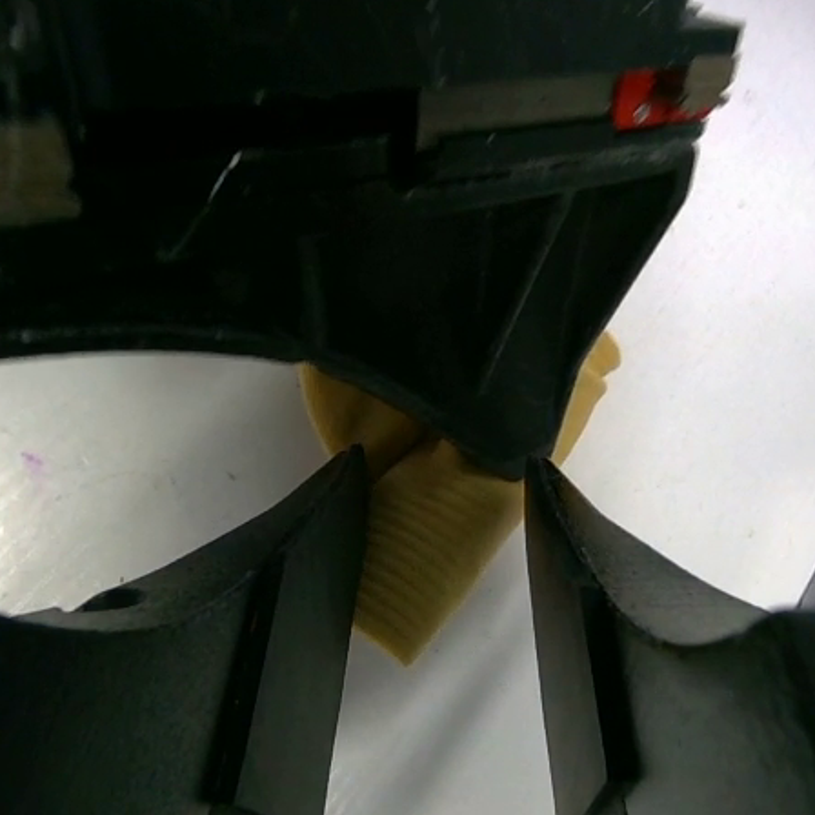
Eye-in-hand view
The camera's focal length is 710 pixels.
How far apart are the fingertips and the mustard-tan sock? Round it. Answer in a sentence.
The distance separating the mustard-tan sock from the fingertips is 1 centimetre.
